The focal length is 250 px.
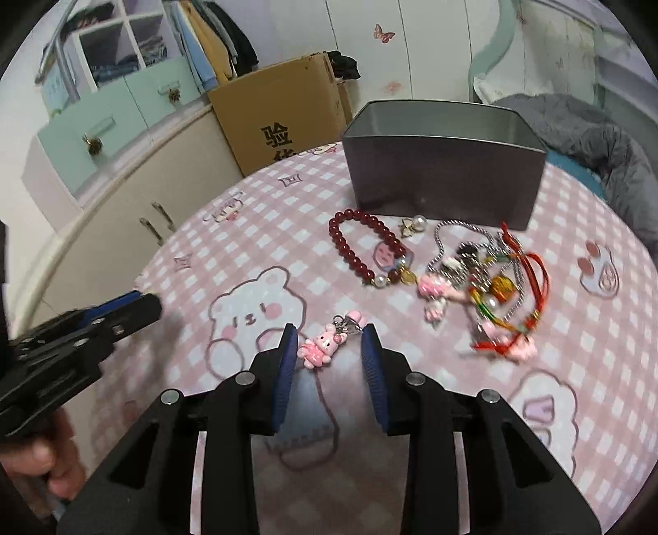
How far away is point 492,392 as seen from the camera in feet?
0.205

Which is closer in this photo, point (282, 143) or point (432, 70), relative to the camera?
point (282, 143)

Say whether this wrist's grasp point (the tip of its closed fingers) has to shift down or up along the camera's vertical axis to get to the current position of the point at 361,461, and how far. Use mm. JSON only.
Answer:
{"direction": "down", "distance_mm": 55}

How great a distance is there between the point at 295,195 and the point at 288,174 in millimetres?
51

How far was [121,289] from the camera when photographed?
0.493 metres

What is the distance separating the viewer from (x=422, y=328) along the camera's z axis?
0.431 feet

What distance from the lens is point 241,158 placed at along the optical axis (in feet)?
3.163

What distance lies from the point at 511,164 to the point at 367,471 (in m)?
0.189

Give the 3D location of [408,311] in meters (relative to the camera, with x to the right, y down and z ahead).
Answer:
(0.046, 0.025, 0.140)

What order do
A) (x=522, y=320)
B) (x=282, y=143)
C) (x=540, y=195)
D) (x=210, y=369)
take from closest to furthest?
(x=522, y=320) < (x=210, y=369) < (x=540, y=195) < (x=282, y=143)

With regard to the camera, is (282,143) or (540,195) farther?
(282,143)

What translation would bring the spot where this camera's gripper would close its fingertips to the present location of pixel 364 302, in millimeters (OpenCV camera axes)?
(20, -16, 22)

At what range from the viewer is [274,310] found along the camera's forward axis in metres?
0.164

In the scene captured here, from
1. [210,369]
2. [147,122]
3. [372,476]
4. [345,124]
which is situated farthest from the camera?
[345,124]

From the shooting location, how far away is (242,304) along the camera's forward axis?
17.3 centimetres

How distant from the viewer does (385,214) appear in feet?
0.641

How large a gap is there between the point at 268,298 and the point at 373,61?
155.7cm

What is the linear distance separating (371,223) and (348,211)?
2.3 cm

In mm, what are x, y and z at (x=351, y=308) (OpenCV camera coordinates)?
(14, 24, 151)

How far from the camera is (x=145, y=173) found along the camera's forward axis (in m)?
0.557

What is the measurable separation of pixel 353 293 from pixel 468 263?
0.250 feet

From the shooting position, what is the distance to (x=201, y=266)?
0.213 m

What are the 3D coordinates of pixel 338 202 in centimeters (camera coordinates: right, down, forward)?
(0.9, -5.8, 22.0)

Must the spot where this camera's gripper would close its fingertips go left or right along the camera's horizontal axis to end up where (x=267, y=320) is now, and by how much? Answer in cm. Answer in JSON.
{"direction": "left", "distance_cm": 4.1}

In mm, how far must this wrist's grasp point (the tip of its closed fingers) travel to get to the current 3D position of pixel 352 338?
15

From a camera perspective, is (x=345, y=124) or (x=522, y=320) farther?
(x=345, y=124)

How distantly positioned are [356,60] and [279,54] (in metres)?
0.449
